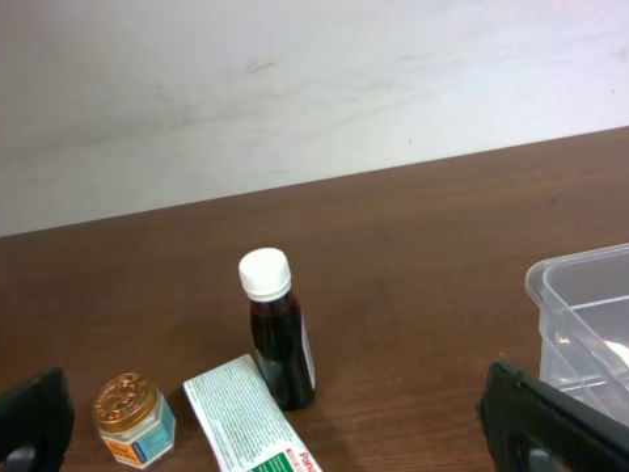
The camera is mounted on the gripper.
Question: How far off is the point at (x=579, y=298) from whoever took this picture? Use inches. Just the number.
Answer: 9.7

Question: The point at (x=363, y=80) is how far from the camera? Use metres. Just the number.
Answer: 0.568

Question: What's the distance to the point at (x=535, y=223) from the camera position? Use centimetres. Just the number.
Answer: 44.9

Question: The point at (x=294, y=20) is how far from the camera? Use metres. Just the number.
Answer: 0.527

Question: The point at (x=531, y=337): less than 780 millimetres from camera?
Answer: Yes.

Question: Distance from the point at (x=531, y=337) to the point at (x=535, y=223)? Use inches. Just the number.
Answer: 6.6

